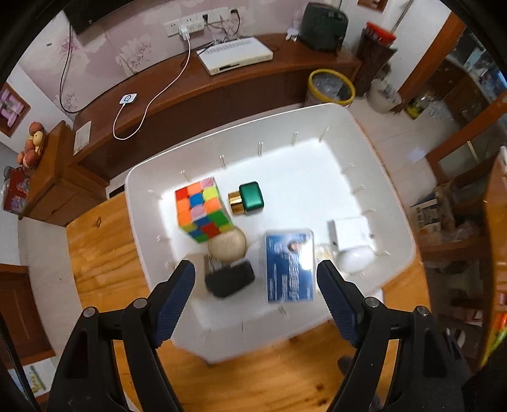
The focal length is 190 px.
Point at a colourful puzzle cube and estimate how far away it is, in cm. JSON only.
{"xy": [203, 212], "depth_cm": 19.9}
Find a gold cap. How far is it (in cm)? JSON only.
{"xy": [236, 202], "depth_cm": 23.9}
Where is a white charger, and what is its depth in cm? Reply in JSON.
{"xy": [352, 233], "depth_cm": 23.4}
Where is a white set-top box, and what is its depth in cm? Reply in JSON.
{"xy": [234, 55], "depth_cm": 65.4}
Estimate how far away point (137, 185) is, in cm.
20.2
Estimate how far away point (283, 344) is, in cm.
22.6
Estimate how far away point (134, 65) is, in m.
0.64
